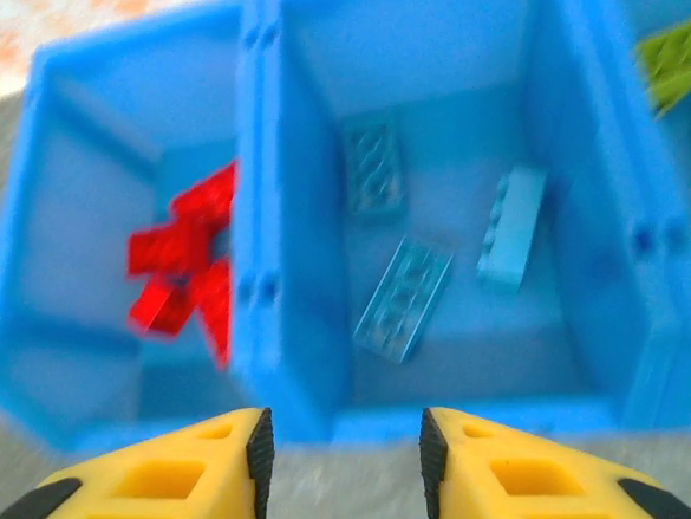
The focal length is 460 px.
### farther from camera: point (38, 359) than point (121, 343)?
nope

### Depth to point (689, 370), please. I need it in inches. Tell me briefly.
Somewhere near 6.5 inches.

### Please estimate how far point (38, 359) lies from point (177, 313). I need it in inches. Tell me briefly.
About 3.3 inches.

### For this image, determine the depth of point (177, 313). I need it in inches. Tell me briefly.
Estimated at 12.2 inches.

